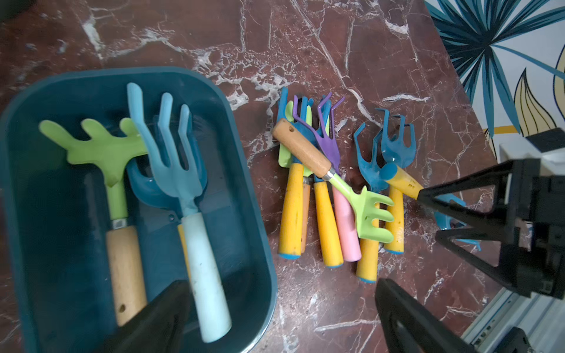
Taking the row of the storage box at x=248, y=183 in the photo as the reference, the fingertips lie below it.
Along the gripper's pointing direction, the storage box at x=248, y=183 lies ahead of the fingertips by 10.1 cm.
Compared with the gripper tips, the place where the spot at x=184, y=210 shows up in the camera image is higher.
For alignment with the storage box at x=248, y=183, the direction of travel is left.
